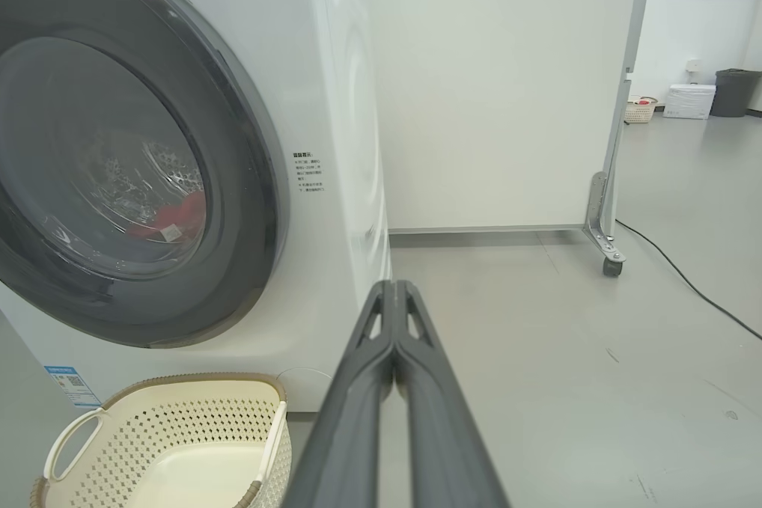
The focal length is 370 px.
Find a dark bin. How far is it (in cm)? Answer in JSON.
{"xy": [733, 93], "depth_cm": 218.9}
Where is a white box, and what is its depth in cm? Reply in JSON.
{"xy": [685, 100], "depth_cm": 230.7}
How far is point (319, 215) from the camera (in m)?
0.42
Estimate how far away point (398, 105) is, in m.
0.90
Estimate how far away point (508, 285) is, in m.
0.92
